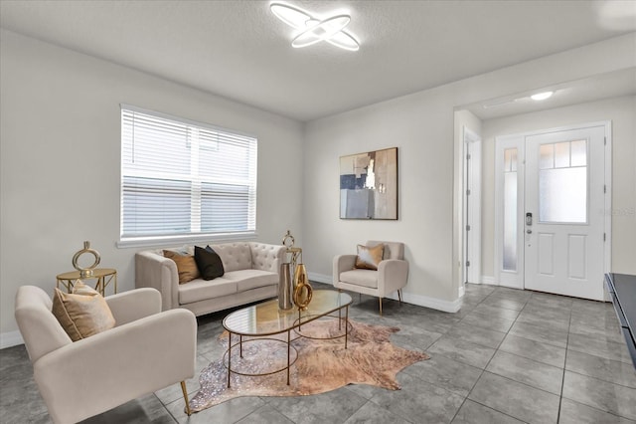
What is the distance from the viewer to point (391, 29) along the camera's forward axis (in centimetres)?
268

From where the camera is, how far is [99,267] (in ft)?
10.8

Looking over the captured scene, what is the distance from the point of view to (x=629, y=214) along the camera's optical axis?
396 centimetres

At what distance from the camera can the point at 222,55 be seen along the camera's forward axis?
3141 millimetres

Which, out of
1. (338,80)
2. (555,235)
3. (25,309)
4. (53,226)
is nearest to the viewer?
(25,309)

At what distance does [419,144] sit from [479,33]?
4.98 feet

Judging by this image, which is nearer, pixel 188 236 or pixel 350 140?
pixel 188 236

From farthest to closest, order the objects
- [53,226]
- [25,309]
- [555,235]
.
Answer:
[555,235] → [53,226] → [25,309]

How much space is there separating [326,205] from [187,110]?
2519mm

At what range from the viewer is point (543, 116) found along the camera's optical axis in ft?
15.2

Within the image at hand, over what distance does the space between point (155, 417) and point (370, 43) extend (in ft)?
11.0

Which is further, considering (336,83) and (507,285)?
(507,285)

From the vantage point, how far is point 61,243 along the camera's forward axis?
304cm

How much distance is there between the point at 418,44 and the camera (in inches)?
115

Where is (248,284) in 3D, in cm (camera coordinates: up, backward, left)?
(-84, -361, 81)

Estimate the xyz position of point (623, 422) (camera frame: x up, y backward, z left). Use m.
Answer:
(-1.23, -1.80, -1.79)

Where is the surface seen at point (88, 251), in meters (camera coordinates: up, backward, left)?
(-0.35, -2.77, 2.06)

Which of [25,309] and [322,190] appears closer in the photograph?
[25,309]

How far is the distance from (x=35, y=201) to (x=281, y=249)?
2.54 metres

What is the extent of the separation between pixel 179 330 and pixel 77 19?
2.74 meters

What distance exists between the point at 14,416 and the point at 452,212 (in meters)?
4.15

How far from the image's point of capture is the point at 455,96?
375 centimetres

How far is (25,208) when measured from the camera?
2848mm
